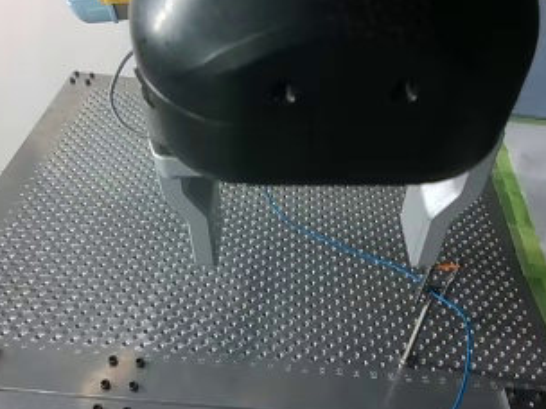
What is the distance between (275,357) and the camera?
63.2 centimetres

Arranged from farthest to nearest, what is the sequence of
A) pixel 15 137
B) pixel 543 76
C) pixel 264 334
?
1. pixel 15 137
2. pixel 543 76
3. pixel 264 334

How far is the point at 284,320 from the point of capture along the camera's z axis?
0.68m

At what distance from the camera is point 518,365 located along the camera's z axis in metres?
0.65

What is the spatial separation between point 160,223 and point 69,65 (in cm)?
110.1

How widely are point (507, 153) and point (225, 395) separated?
71.8 centimetres

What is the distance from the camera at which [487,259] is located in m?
0.79

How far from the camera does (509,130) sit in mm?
1098

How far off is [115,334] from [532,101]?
98.6 centimetres

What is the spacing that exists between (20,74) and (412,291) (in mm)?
1472

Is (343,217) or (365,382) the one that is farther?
(343,217)

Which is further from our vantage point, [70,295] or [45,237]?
[45,237]

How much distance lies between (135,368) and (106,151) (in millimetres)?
438

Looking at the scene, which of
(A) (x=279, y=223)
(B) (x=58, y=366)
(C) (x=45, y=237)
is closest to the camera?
(B) (x=58, y=366)

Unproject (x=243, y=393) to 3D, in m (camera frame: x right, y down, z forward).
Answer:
(-0.032, 0.208, 0.592)

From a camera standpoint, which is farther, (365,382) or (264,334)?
(264,334)

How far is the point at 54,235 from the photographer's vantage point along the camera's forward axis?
759 mm

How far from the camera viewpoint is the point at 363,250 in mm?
786

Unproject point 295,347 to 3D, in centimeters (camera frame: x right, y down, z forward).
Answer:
(2.7, 17.1, 64.6)

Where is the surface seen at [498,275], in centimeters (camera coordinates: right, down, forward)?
(31.8, 10.0, 76.7)

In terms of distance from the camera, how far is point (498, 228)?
848mm

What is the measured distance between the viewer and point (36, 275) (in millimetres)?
700

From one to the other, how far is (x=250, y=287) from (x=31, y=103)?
136.9 centimetres
